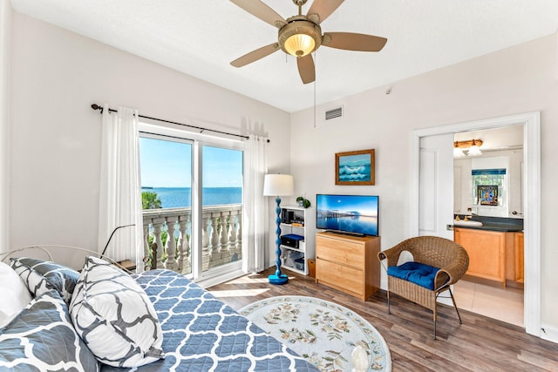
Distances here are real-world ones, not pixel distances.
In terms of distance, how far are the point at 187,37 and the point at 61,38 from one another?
1066 mm

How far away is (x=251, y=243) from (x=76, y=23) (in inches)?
120

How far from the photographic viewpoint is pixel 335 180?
12.0 feet

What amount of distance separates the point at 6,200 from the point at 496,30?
13.9 ft

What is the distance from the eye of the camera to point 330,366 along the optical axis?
1.82 metres

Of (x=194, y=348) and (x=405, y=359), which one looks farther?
(x=405, y=359)

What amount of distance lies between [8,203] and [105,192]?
610 mm

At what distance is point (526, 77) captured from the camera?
2262 millimetres

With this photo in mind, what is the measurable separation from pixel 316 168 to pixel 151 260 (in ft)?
8.82

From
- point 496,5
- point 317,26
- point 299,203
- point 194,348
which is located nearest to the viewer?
point 194,348

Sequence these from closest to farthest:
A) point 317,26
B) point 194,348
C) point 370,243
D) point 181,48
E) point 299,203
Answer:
1. point 194,348
2. point 317,26
3. point 181,48
4. point 370,243
5. point 299,203

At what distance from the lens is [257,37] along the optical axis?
2.19m

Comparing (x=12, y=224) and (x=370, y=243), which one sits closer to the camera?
(x=12, y=224)

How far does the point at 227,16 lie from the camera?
6.31 feet

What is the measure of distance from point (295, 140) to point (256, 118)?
85 centimetres

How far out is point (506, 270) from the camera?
319 centimetres

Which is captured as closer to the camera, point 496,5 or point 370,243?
point 496,5

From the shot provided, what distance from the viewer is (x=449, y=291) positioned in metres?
2.58

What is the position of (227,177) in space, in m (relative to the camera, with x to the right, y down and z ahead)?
(-0.78, -0.13, 3.55)

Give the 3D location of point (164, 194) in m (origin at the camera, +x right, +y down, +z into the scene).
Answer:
(-1.41, 0.11, 2.92)

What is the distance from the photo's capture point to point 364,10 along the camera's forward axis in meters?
1.83

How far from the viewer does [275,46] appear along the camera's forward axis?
5.24ft

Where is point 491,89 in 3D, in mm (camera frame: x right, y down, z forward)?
(2180, -994, 2434)
